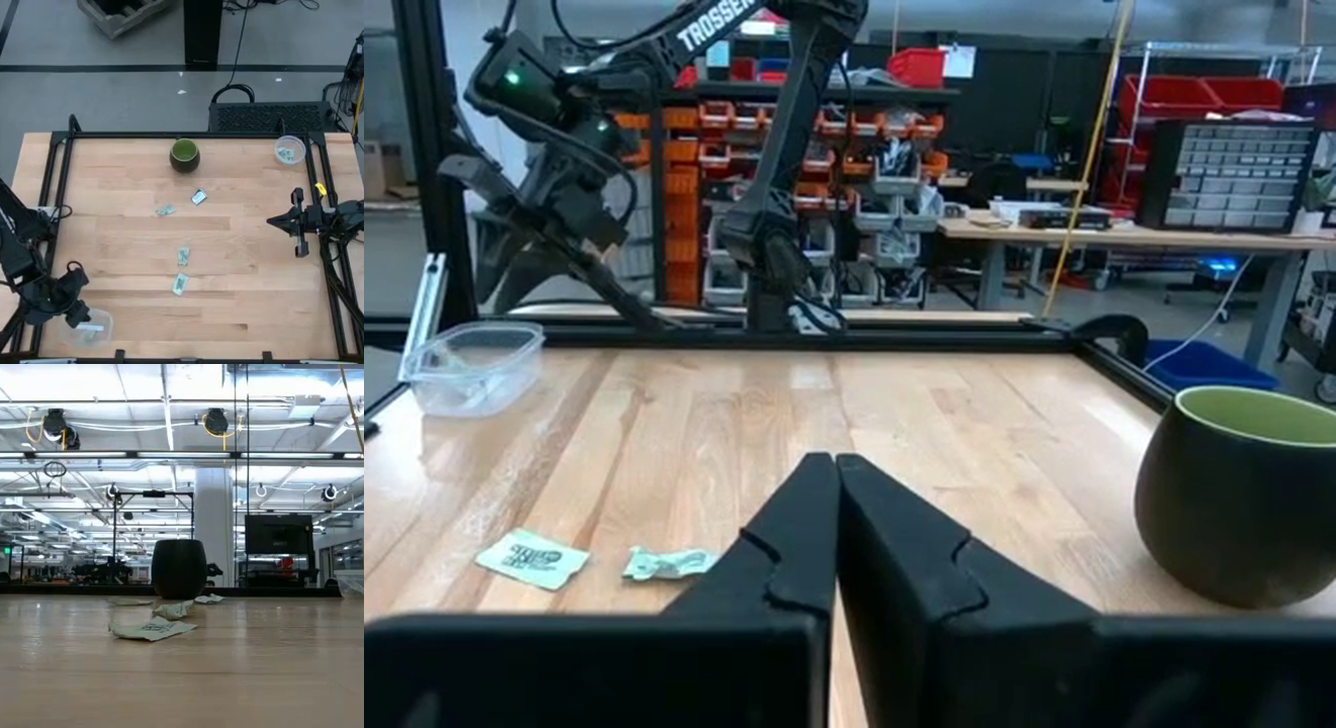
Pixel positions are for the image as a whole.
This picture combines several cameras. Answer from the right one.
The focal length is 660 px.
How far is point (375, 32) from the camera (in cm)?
461.8
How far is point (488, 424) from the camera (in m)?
0.553
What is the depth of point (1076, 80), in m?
3.570
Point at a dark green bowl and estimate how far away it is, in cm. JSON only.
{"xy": [1269, 496], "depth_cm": 32.8}
